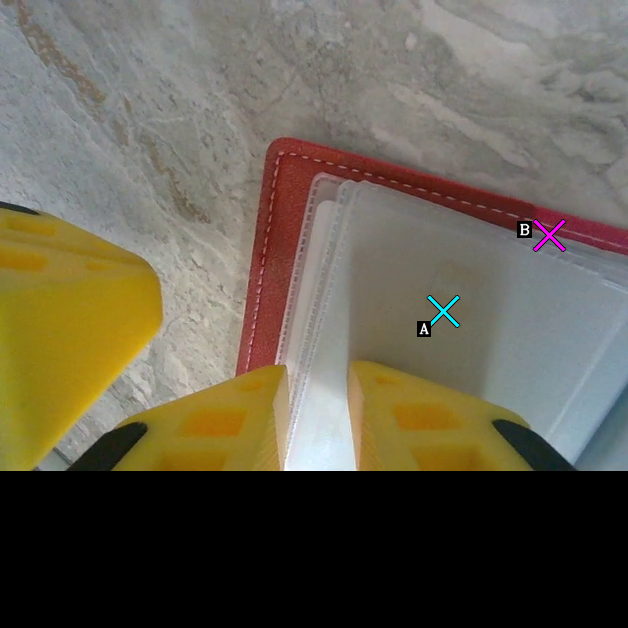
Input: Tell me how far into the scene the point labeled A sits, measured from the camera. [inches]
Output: 3.2 inches
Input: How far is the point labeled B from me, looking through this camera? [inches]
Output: 2.8 inches
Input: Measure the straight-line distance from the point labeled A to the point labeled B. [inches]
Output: 1.0 inches
